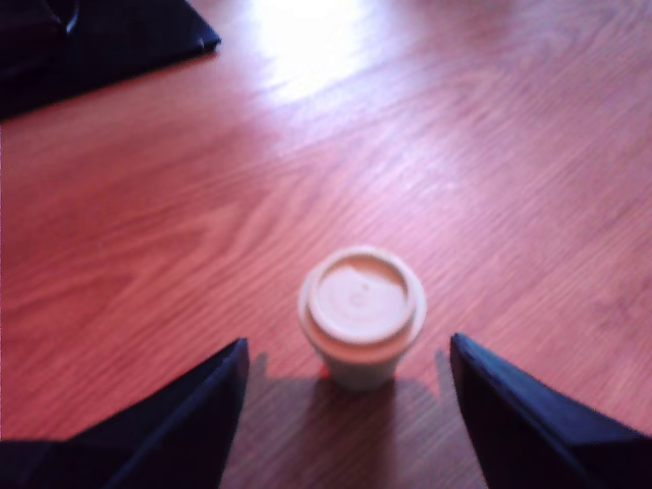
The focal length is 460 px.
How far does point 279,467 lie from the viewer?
14.0 cm

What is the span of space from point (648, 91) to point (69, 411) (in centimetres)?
31.0

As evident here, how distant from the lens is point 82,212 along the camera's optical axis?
21.1 centimetres

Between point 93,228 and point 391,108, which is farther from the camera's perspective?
point 391,108

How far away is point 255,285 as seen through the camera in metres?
0.18

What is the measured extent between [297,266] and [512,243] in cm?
8.8

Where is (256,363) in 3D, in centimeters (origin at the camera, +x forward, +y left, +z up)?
(16.1, 2.4, -4.1)

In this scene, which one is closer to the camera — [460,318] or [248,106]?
[460,318]

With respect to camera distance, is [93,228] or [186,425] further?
[93,228]

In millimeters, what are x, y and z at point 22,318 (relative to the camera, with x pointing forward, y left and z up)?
(177, 115, -28)

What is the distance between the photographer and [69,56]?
0.28 m

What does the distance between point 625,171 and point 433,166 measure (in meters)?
0.09

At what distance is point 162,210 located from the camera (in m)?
0.21

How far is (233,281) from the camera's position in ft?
0.60

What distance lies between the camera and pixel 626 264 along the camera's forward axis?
18.1 centimetres

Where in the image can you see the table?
(489,153)

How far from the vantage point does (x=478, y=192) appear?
20.9 cm

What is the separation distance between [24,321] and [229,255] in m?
0.08
